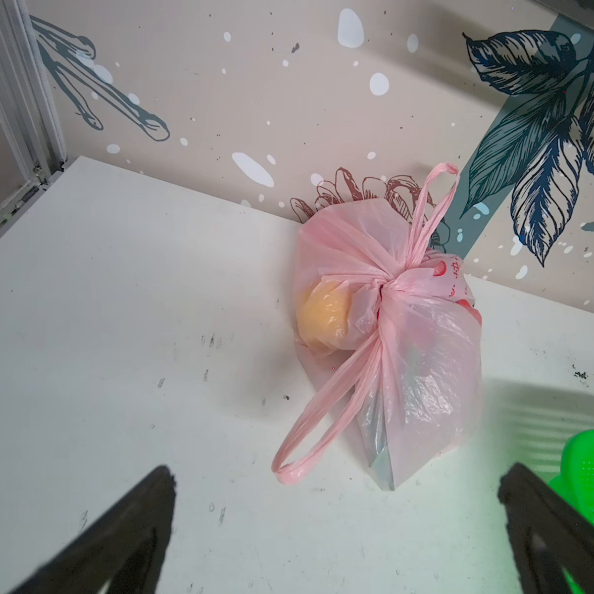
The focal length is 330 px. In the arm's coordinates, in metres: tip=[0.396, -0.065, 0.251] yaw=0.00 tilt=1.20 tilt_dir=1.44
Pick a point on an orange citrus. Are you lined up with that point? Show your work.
Orange citrus: at (324, 313)
Where the gripper would land if lowered straight down: (236, 561)
Gap right in the image ≈ 0.049 m
Gap up in the image ≈ 0.193 m
Image right, in the arm's axes = (cos(yaw), sin(yaw)) = (cos(0.00), sin(0.00)) = (1.000, 0.000)
Image up, in the arm's axes = (-sin(yaw), cos(yaw)) = (0.000, 1.000)
Move = gap right × image right + gap up × image up = 0.049 × (1.000, 0.000) + 0.193 × (0.000, 1.000) = (0.049, 0.193) m
Target = tip + move = (0.396, -0.065) + (0.049, 0.193) = (0.445, 0.128) m
Distance to move = √(0.049² + 0.193²) = 0.199 m
Lined up (within 0.02 m)? 0.199 ≥ 0.02, so no
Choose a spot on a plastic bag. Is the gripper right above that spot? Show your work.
Plastic bag: at (420, 360)
Where the gripper would land if lowered straight down: (236, 561)
Gap right in the image ≈ 0.124 m
Gap up in the image ≈ 0.128 m
Image right, in the arm's axes = (cos(yaw), sin(yaw)) = (cos(0.00), sin(0.00)) = (1.000, 0.000)
Image up, in the arm's axes = (-sin(yaw), cos(yaw)) = (0.000, 1.000)
Move = gap right × image right + gap up × image up = 0.124 × (1.000, 0.000) + 0.128 × (0.000, 1.000) = (0.124, 0.128) m
Target = tip + move = (0.396, -0.065) + (0.124, 0.128) = (0.520, 0.063) m
Distance to move = √(0.124² + 0.128²) = 0.178 m
Lined up (within 0.02 m)? 0.178 ≥ 0.02, so no
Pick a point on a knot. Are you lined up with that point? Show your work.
Knot: at (389, 282)
Where the gripper would land if lowered straight down: (236, 561)
Gap right in the image ≈ 0.102 m
Gap up in the image ≈ 0.208 m
Image right, in the arm's axes = (cos(yaw), sin(yaw)) = (cos(0.00), sin(0.00)) = (1.000, 0.000)
Image up, in the arm's axes = (-sin(yaw), cos(yaw)) = (0.000, 1.000)
Move = gap right × image right + gap up × image up = 0.102 × (1.000, 0.000) + 0.208 × (0.000, 1.000) = (0.102, 0.208) m
Target = tip + move = (0.396, -0.065) + (0.102, 0.208) = (0.498, 0.143) m
Distance to move = √(0.102² + 0.208²) = 0.232 m
Lined up (within 0.02 m)? 0.232 ≥ 0.02, so no
